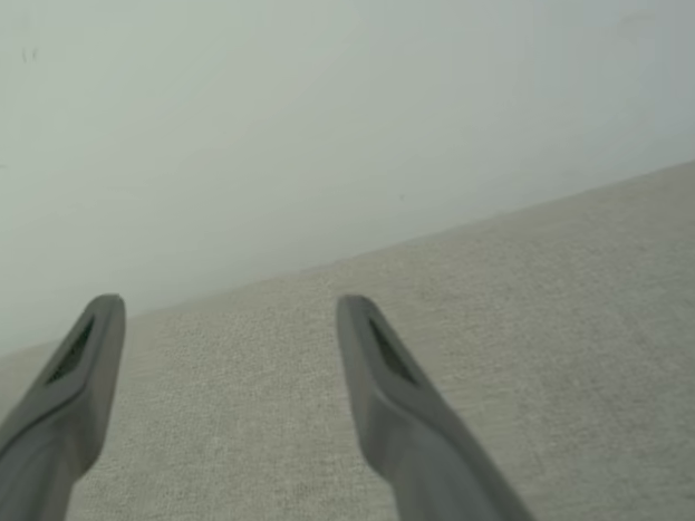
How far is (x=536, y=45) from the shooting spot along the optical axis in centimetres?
55.1

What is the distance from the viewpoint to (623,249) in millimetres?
366

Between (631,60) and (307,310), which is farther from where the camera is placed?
(631,60)

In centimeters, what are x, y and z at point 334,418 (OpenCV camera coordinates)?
(-0.7, 8.4, 29.4)

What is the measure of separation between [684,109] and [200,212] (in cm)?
48.3

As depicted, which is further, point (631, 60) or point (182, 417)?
point (631, 60)

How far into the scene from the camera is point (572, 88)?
57.1 centimetres

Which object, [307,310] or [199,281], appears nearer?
[307,310]

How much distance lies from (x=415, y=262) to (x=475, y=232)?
0.174ft

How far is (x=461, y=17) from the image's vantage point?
533 mm

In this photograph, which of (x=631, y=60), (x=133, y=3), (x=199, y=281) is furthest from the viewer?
(x=199, y=281)

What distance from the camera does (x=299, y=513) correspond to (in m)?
0.25

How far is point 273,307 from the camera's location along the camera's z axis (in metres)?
0.42

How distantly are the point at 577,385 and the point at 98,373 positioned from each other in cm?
24.7

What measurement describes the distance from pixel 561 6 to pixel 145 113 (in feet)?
1.31

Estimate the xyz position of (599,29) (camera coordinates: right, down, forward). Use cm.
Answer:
(22.0, -20.6, 54.9)

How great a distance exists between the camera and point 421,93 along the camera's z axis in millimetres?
561

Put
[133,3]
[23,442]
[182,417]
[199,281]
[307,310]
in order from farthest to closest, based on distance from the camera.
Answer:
1. [199,281]
2. [133,3]
3. [307,310]
4. [182,417]
5. [23,442]

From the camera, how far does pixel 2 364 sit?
48.4cm

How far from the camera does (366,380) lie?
8.7 centimetres

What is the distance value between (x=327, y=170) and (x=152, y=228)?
0.21m

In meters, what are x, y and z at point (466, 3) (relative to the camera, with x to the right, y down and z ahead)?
(0.103, -0.229, 0.529)

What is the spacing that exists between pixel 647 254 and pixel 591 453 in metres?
0.15
